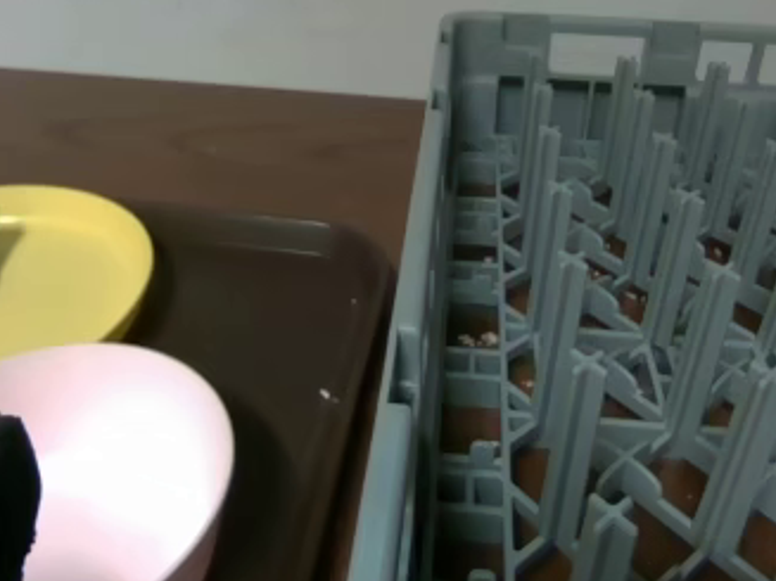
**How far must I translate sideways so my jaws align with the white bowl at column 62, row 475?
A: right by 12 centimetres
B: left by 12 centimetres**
B

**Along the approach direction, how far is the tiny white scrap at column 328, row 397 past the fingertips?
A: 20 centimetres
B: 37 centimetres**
A

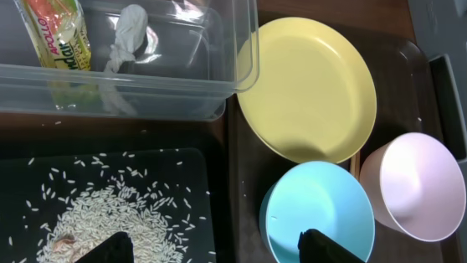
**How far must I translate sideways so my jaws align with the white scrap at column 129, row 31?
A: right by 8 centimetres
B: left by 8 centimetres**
B

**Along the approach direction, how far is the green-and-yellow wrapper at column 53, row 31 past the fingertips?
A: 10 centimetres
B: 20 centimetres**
B

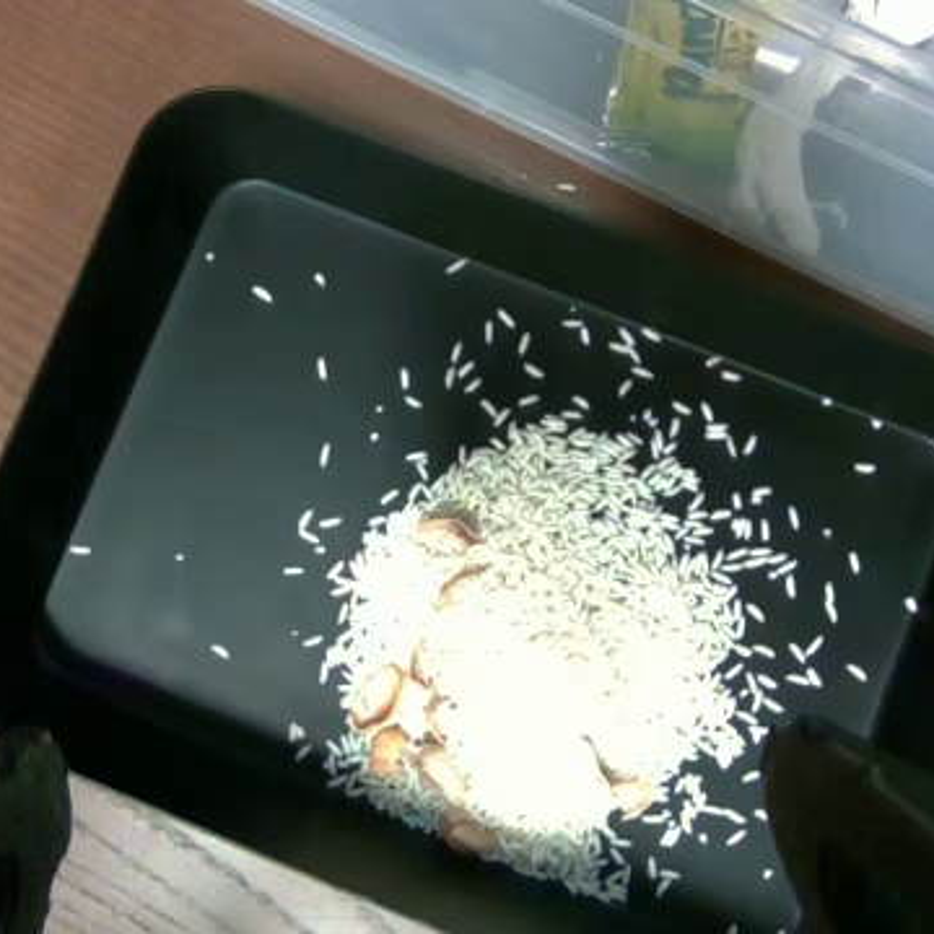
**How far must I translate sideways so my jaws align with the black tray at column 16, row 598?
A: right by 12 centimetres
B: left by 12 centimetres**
B

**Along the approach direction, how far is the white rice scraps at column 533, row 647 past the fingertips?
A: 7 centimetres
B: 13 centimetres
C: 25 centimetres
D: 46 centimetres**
B

